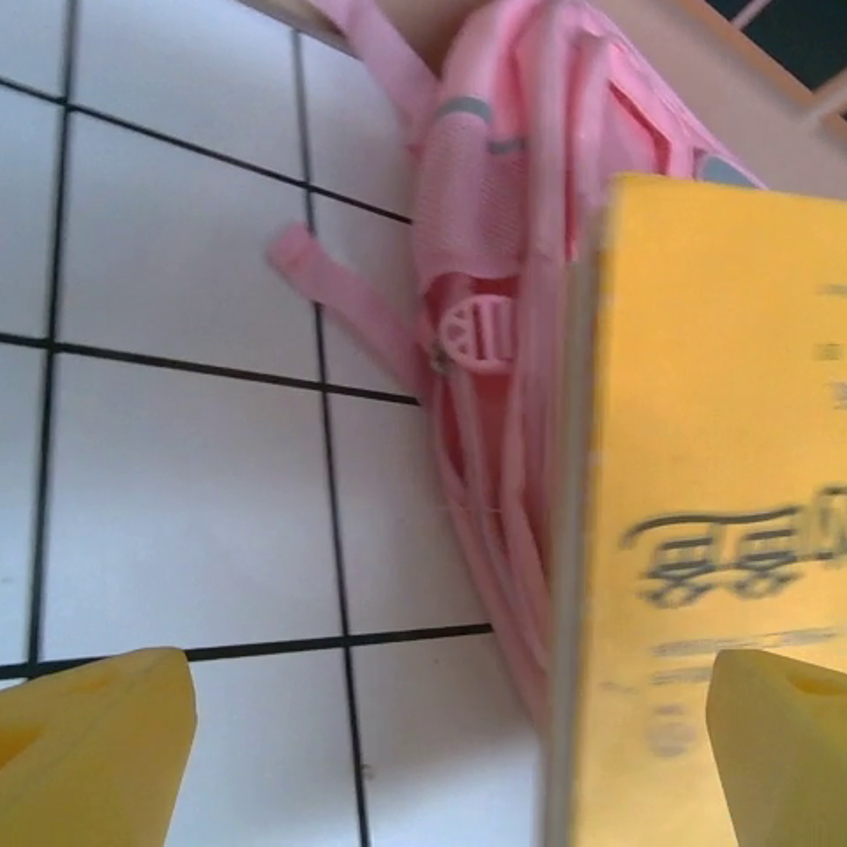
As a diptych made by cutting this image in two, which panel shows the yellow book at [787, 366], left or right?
Right.
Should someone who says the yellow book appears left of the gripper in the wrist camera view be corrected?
Yes.
